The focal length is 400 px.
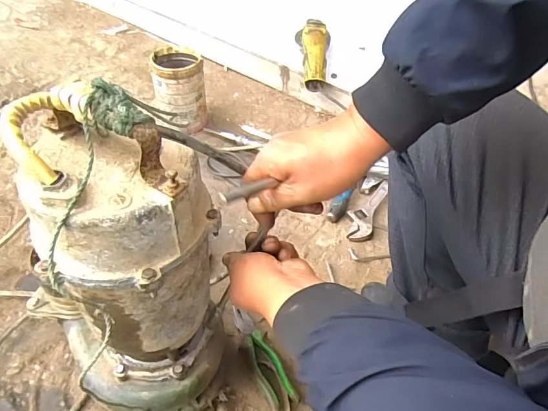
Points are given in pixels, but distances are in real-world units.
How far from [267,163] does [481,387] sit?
0.23 m

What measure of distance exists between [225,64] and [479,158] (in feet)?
3.36

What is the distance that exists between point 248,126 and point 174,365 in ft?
2.32

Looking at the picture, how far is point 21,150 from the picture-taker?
0.29 m

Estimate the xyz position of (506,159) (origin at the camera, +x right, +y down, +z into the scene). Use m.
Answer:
(0.263, -0.051, 0.449)

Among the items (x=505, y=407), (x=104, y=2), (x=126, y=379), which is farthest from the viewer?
(x=104, y=2)

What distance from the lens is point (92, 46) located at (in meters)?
1.41

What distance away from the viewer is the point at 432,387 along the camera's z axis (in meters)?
0.23

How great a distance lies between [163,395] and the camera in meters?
0.52

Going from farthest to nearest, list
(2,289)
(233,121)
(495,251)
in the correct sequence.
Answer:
1. (233,121)
2. (2,289)
3. (495,251)

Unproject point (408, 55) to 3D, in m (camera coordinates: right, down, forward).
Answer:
(0.100, -0.111, 0.295)

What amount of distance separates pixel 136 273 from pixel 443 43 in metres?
0.30

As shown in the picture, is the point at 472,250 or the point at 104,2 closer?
the point at 472,250

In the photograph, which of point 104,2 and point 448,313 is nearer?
point 448,313

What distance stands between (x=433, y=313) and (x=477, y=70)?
28.7 centimetres

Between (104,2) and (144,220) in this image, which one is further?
(104,2)

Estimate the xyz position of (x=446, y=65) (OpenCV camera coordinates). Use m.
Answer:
(0.125, -0.101, 0.288)

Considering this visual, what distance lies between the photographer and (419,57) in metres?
0.29

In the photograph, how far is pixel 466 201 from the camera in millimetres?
457

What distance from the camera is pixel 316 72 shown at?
104.7 cm

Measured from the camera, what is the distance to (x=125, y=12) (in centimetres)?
149.5

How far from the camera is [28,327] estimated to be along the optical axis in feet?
2.21

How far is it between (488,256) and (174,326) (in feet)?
1.17
